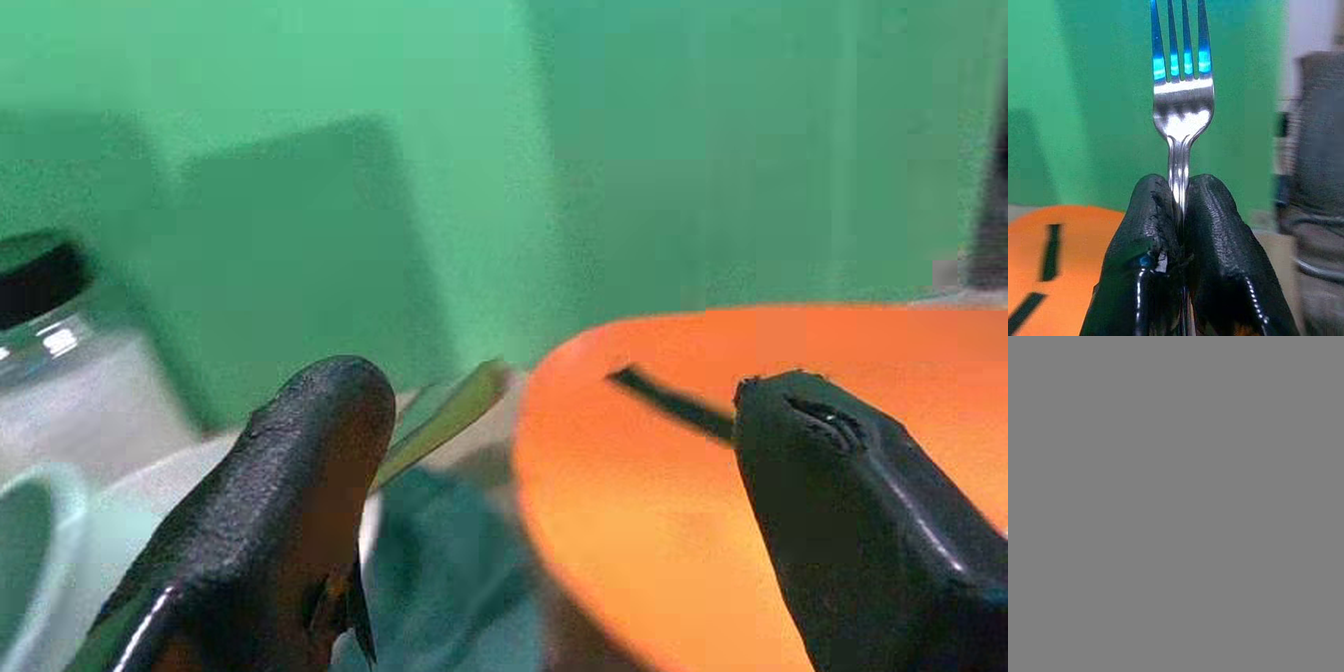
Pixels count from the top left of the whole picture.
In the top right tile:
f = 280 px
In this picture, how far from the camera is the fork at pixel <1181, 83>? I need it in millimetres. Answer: Somewhere near 118 millimetres.
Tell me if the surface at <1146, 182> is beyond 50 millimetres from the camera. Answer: yes
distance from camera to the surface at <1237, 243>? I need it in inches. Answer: Depth: 2.5 inches.
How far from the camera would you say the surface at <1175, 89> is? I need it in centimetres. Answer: 11.7 centimetres.
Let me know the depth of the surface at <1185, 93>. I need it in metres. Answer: The depth is 0.117 metres.
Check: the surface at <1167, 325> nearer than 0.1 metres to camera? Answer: yes
